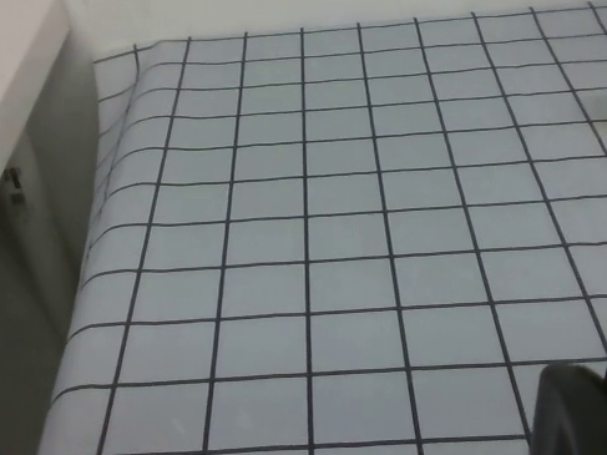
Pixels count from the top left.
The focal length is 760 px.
the surface at 455,367 → the surface at 74,132 length (cm): 53.9
distance camera to the surface at 337,6 (cm): 71.1
camera distance difference the surface at 74,132 vs the surface at 562,283 (cm): 35.7
